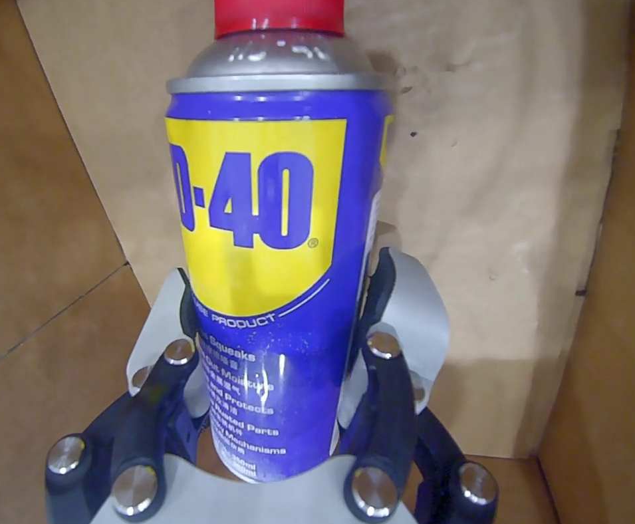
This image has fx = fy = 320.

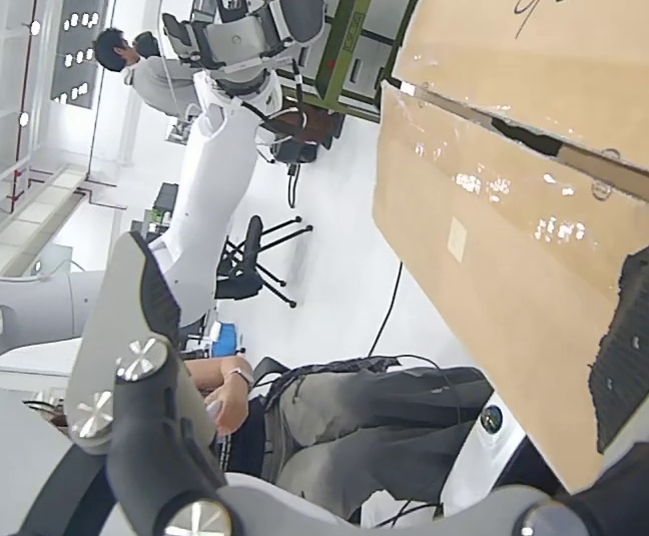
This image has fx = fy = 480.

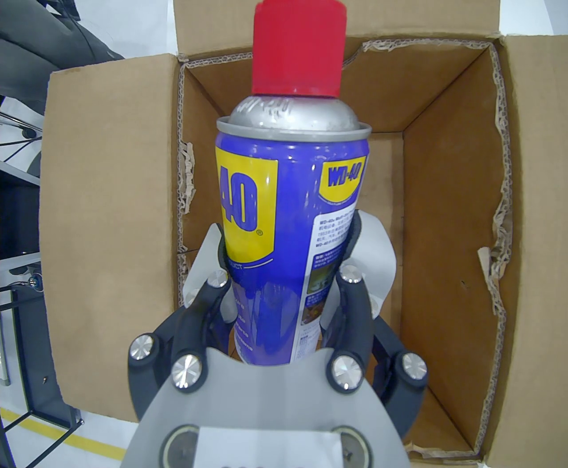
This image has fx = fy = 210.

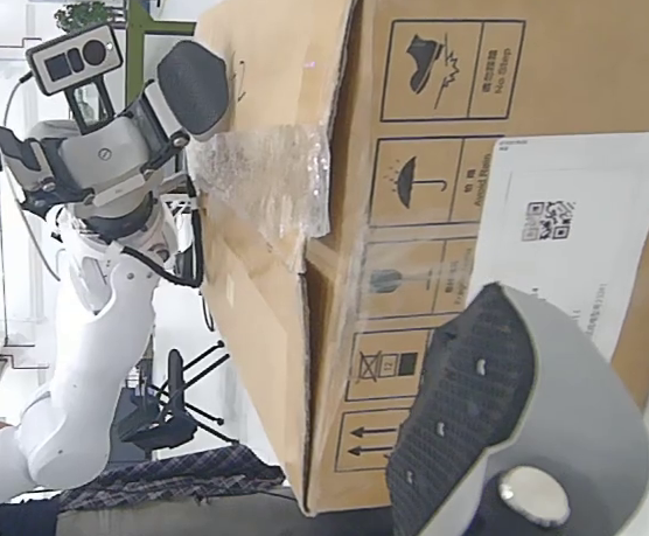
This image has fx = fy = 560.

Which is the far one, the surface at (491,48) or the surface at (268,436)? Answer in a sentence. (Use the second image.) I think the surface at (268,436).
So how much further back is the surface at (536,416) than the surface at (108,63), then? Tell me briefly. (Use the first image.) 5.6 cm, approximately.
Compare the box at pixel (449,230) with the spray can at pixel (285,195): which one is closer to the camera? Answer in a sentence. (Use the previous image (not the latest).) The spray can is the nearer one.
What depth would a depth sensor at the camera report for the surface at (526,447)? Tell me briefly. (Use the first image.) 18.6 cm or so.
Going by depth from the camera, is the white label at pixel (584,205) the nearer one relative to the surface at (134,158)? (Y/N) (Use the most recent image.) Y
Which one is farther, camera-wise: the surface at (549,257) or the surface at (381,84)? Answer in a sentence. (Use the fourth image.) The surface at (549,257) is deeper.
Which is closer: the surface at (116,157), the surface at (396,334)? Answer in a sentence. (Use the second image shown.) I'd say the surface at (396,334).
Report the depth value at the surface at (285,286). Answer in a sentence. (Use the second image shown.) Its depth is about 387.0 cm.
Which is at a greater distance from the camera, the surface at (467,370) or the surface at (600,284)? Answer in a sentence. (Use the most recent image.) The surface at (600,284) is the more distant one.
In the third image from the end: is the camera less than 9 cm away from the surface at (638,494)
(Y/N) Y
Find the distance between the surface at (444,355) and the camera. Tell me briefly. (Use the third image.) Approximately 18.1 cm.
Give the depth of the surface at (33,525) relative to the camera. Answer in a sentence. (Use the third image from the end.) I'd say 8.2 cm.
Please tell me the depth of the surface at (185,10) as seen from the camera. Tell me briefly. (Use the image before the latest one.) 14.1 cm from the camera.
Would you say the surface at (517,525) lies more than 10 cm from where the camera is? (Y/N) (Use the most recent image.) N
